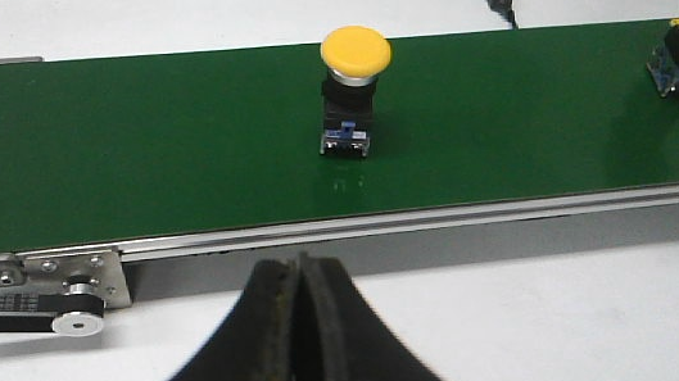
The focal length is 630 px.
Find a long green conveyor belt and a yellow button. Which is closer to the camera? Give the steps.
Long green conveyor belt: pixel (27, 155), depth ≈ 37.5 cm
Yellow button: pixel (354, 50), depth ≈ 33.1 cm
Comparison: 33.1 < 37.5
Closer to the camera: yellow button
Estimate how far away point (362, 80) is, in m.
0.33
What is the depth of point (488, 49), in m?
0.45
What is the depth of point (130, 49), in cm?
53.7
